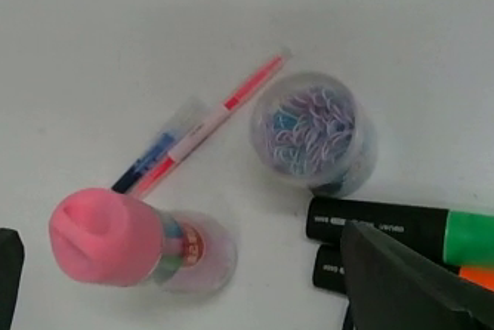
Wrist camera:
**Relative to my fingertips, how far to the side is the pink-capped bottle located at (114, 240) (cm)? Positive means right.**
-3.0

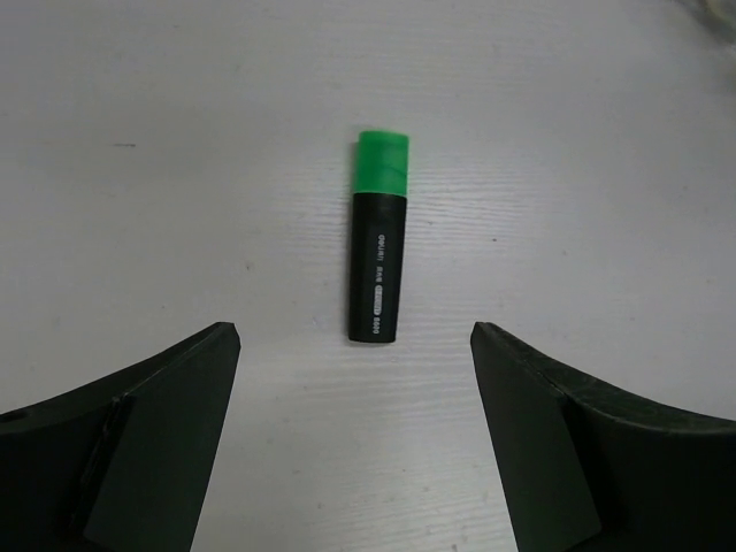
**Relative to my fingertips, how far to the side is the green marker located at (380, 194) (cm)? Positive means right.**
1.0

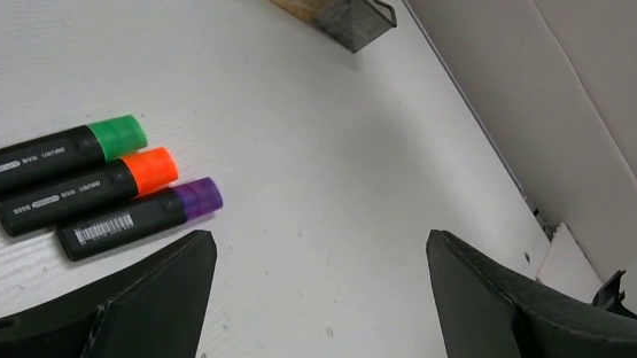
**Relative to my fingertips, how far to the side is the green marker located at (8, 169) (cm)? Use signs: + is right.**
-17.5

